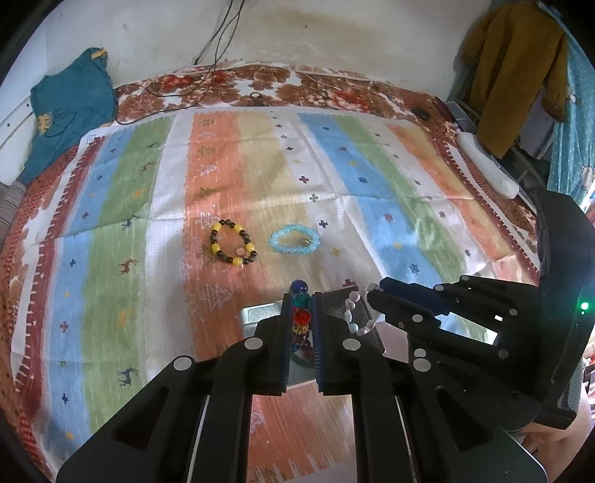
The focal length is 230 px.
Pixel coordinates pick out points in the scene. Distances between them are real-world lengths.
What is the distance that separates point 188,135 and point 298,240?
39.6 centimetres

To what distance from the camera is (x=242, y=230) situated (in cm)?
35.5

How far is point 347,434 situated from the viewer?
19.9cm

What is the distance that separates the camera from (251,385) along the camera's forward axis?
2.53 inches

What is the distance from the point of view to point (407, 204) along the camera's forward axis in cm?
47.3

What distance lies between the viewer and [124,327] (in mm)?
223

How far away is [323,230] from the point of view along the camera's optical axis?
38.4 centimetres

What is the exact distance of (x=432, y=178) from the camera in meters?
0.585

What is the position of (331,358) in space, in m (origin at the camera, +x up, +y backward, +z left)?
(-0.040, -0.074, -0.011)

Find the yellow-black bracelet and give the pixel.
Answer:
(233,242)

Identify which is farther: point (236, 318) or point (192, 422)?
point (236, 318)

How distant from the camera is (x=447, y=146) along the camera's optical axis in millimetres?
729

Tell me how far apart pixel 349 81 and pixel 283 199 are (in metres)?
0.781

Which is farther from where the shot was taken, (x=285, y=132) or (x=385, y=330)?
(x=285, y=132)

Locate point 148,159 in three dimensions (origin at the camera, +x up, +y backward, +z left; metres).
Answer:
(0.190, -0.401, 0.341)

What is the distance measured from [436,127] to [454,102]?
1.257 feet

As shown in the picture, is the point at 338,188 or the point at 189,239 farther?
the point at 338,188

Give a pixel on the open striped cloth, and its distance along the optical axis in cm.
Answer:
(372, 178), 49.9 cm

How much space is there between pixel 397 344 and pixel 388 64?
46.42 inches
